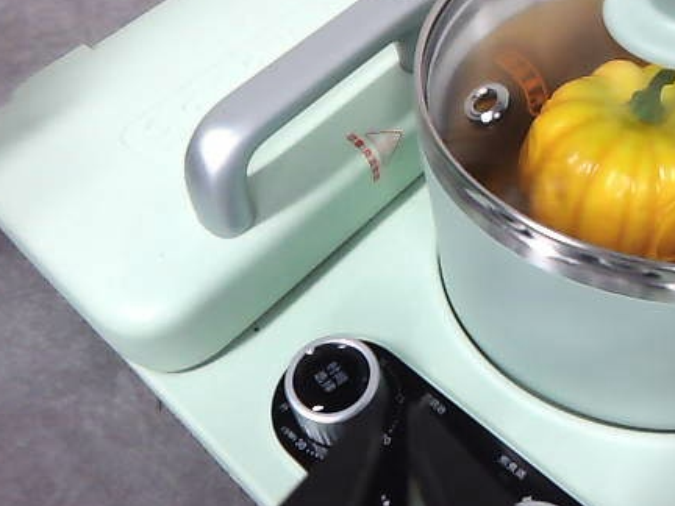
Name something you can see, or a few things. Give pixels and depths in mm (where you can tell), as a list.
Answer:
- black panel (400, 458)
- pumpkin (638, 163): 231 mm
- silver handle (289, 100): 252 mm

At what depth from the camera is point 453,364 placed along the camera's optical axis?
0.839ft

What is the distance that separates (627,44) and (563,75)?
0.082m

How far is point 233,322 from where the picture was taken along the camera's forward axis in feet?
0.890

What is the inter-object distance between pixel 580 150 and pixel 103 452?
9.53 inches

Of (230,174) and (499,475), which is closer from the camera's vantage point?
(499,475)

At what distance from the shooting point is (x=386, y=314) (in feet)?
0.897

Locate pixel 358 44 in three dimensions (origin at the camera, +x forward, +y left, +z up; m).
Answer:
(0.263, -0.008, 0.077)

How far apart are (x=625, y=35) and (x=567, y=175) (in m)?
0.062

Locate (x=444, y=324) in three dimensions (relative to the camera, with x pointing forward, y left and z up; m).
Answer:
(0.266, -0.041, -0.027)

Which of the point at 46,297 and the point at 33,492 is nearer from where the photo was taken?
the point at 33,492

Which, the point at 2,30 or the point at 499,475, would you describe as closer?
the point at 499,475

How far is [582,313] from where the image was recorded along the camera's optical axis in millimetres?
188

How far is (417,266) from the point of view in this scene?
0.284m

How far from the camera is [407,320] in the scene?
270mm

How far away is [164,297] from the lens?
259mm

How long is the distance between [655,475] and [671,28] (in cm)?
13.7

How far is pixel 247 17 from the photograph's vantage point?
350mm
